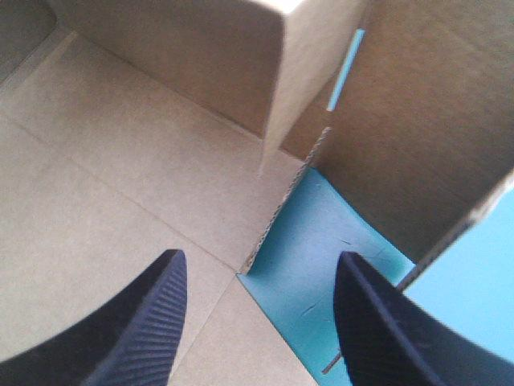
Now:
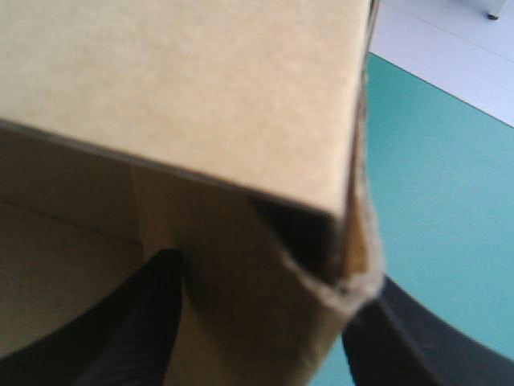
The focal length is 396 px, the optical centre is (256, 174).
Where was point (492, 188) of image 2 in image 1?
out of view
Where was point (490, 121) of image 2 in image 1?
out of view
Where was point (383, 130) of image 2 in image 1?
out of view
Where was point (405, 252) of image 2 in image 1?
out of view
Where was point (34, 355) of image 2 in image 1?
on the gripper
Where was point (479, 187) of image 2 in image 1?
out of view
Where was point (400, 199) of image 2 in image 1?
out of view
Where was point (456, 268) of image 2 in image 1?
out of view
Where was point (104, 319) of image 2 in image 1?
on the gripper
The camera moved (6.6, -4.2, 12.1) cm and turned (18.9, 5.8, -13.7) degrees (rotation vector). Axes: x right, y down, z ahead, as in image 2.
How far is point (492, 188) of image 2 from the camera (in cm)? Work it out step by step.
In image 1: out of view, so can't triangulate
Depth ≈ 30.5 cm
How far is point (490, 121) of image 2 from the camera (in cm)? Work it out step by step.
In image 1: out of view, so can't triangulate
Depth ≈ 35.2 cm
